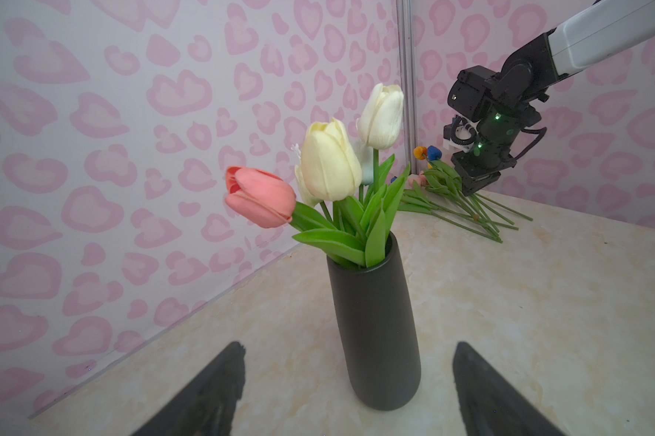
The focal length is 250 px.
Prompt: Determine whether the gripper is lined up with the pink tulip located at x=262, y=198 to a tolerance of 4 cm. Yes or no?
Response: No.

Prompt: What's the approach-axis offset to the dark vase located at x=371, y=295 from the fingertips, in cm?
Response: 11 cm.

Prompt: With a tolerance of 3.9 cm, is the gripper pointed at the dark vase located at x=371, y=295? Yes or no?
Response: No.

Prompt: Estimate how much forward motion is left before the fingertips draw even with the pink tulip located at x=262, y=198. Use cm.
Response: 8 cm.

